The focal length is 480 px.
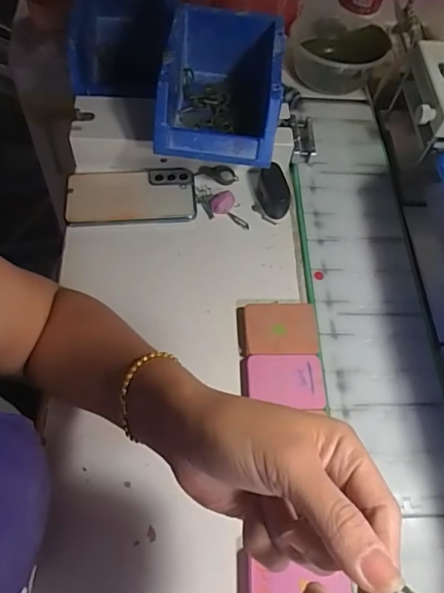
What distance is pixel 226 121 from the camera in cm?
54.8

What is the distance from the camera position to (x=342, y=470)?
8.88 inches

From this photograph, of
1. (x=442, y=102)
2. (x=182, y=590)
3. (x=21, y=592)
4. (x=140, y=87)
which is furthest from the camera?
(x=140, y=87)

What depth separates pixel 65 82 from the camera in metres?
0.788

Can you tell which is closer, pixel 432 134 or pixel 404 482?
pixel 404 482

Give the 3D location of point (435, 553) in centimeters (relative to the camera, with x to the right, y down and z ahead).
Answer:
(17.4, 21.0, 39.3)

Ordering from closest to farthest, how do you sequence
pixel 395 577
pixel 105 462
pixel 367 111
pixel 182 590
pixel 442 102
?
pixel 395 577, pixel 182 590, pixel 105 462, pixel 442 102, pixel 367 111

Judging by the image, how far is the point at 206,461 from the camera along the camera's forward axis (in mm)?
235

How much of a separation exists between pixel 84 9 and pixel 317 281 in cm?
53.3

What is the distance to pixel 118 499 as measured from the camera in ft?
1.323

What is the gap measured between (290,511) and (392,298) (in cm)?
33.6

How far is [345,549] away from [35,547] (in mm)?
213

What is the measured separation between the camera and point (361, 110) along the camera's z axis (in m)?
0.654

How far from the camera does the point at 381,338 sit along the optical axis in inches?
19.11

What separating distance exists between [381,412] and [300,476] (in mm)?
269

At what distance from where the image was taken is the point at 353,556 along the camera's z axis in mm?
189

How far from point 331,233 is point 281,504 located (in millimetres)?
376

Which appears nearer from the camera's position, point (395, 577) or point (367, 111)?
point (395, 577)

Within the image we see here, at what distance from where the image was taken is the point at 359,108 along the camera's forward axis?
659 millimetres

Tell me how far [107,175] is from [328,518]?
481mm

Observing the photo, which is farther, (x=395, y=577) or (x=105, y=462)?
(x=105, y=462)

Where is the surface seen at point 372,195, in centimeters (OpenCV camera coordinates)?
(17.7, -11.8, 57.0)

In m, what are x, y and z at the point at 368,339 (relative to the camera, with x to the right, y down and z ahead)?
(0.147, 0.043, 0.484)
